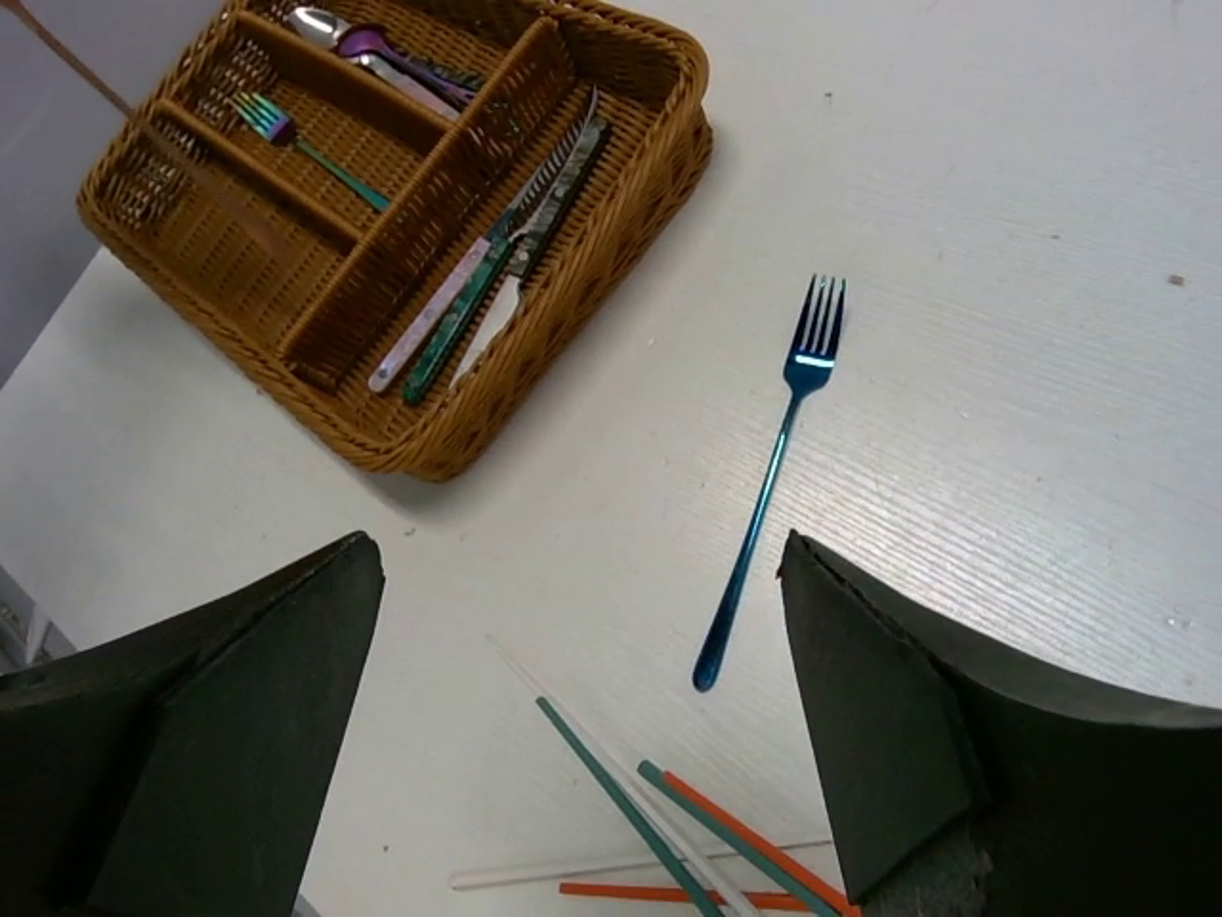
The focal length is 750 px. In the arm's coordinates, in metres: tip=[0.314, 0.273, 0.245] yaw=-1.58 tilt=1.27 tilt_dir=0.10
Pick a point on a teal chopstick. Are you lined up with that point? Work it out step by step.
Teal chopstick: at (646, 768)
Going straight down, the gripper lands at: (755, 670)
Error right in the image ≈ -0.053 m
Error up in the image ≈ -0.043 m
Image right, in the arm's axes = (cos(yaw), sin(yaw)) = (cos(-1.58), sin(-1.58)) = (-0.009, -1.000)
Image up, in the arm's axes = (-sin(yaw), cos(yaw)) = (1.000, -0.009)
Move = error right × image right + error up × image up = -0.053 × (-0.009, -1.000) + (-0.043) × (1.000, -0.009) = (-0.043, 0.053) m
Target = tip + move = (0.314, 0.273) + (-0.043, 0.053) = (0.271, 0.326) m
Length of the move = √((-0.043)² + 0.053²) = 0.068 m
Lined up (within 0.02 m)? 0.068 ≥ 0.02, so no
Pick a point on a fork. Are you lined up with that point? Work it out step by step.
Fork: at (816, 339)
Going straight down, the gripper lands at: (755, 670)
Error right in the image ≈ 0.042 m
Error up in the image ≈ 0.165 m
Image right, in the arm's axes = (cos(yaw), sin(yaw)) = (cos(-1.58), sin(-1.58)) = (-0.009, -1.000)
Image up, in the arm's axes = (-sin(yaw), cos(yaw)) = (1.000, -0.009)
Move = error right × image right + error up × image up = 0.042 × (-0.009, -1.000) + 0.165 × (1.000, -0.009) = (0.165, -0.043) m
Target = tip + move = (0.314, 0.273) + (0.165, -0.043) = (0.479, 0.230) m
Length of the move = √(0.165² + (-0.043)²) = 0.171 m
Lined up (within 0.02 m)? 0.171 ≥ 0.02, so no
